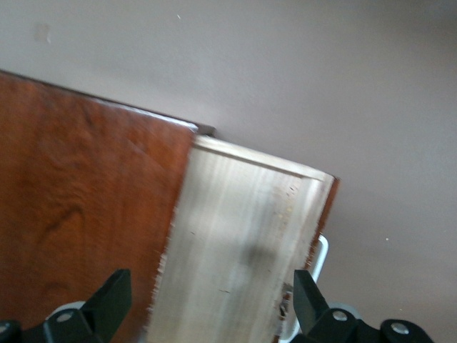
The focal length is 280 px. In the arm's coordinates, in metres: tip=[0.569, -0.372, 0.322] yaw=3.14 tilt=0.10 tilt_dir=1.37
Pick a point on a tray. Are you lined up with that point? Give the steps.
Tray: pixel (243, 244)
Spot straight below the gripper: (225, 192)
Offset right in the picture ≈ 0.022 m
Offset up in the picture ≈ -0.075 m
Picture right, in the arm's axes = (cos(yaw), sin(yaw)) = (cos(3.14), sin(3.14)) = (-1.000, 0.002)
Picture up, in the arm's axes = (-sin(yaw), cos(yaw)) = (-0.002, -1.000)
Move = offset right × picture right + offset up × picture up = 0.022 × (-1.000, 0.002) + (-0.075) × (-0.002, -1.000) = (-0.022, 0.075) m
Goal = tip + move = (0.569, -0.372) + (-0.022, 0.075) = (0.547, -0.297) m
Length of the move = √((-0.022)² + 0.075²) = 0.078 m
Lined up (within 0.02 m)? 0.078 ≥ 0.02, so no
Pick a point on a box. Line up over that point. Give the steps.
Box: pixel (86, 201)
Spot straight below the gripper: (225, 192)
Offset right in the picture ≈ -0.140 m
Offset up in the picture ≈ 0.016 m, after correcting for the viewing angle (in raw pixels, the point is below the landing spot)
Picture right, in the arm's axes = (cos(yaw), sin(yaw)) = (cos(3.14), sin(3.14)) = (-1.000, 0.002)
Picture up, in the arm's axes = (-sin(yaw), cos(yaw)) = (-0.002, -1.000)
Move = offset right × picture right + offset up × picture up = -0.140 × (-1.000, 0.002) + 0.016 × (-0.002, -1.000) = (0.140, -0.016) m
Goal = tip + move = (0.569, -0.372) + (0.140, -0.016) = (0.709, -0.388) m
Length of the move = √(0.140² + (-0.016)²) = 0.141 m
Lined up already (within 0.02 m)? 0.141 ≥ 0.02, so no
